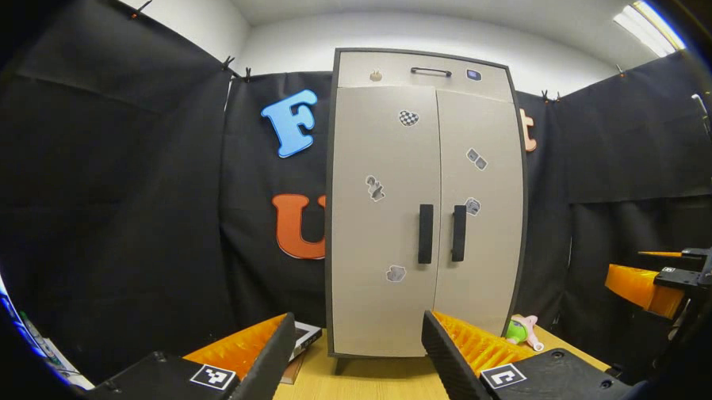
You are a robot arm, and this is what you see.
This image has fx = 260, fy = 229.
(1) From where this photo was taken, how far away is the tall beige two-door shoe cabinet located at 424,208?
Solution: 495 millimetres or so.
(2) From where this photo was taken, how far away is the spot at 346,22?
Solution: 1397 millimetres or so.
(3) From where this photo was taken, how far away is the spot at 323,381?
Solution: 565 millimetres or so.
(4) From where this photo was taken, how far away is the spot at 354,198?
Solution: 518 millimetres or so.
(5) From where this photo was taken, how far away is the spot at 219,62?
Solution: 887 millimetres or so.
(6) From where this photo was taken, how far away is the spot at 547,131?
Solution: 1023 millimetres or so.
